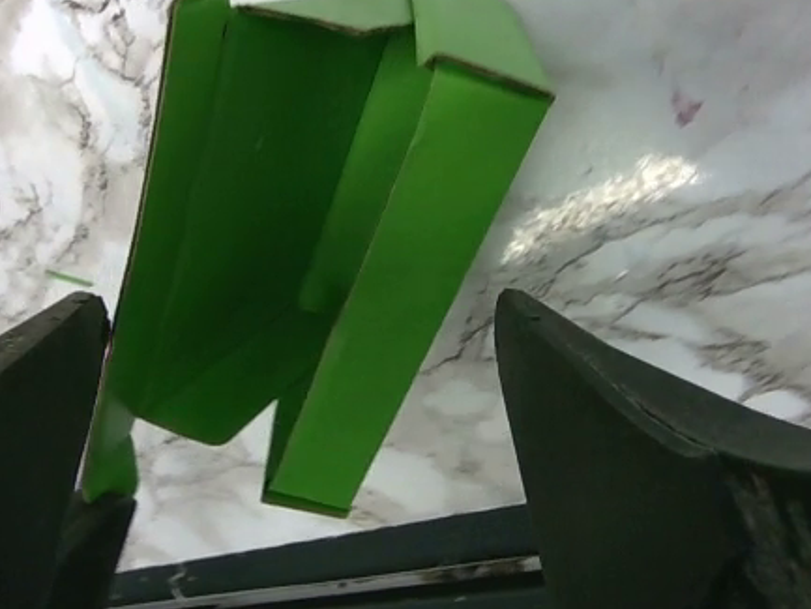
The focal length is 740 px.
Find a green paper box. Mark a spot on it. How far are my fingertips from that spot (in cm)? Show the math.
Where the fingertips would meet: at (297, 313), depth ≈ 14.9 cm
Green paper box: at (341, 141), depth ≈ 22.4 cm
Ahead = object depth - fingertip depth = 22.4 - 14.9 = 7.5 cm
Right of the fingertips ≈ 1.1 cm
Down from the fingertips ≈ -4.2 cm
Straight-line distance = √(ahead² + right² + down²) = √(7.5² + 1.1² + (-4.2)²) = 8.7 cm
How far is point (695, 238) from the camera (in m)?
0.204
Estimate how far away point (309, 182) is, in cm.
21.7
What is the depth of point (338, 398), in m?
0.175
